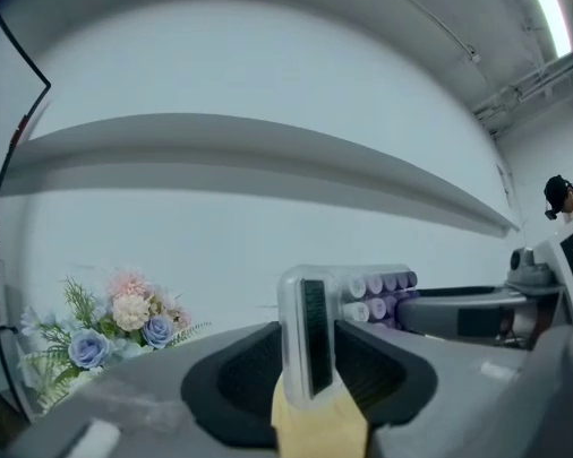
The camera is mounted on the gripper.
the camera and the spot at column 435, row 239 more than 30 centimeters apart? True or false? True
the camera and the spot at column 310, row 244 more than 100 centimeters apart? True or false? False
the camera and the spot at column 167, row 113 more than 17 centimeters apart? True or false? True
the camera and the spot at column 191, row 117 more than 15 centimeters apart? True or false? True
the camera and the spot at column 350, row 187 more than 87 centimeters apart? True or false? False
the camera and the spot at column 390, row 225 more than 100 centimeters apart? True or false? False
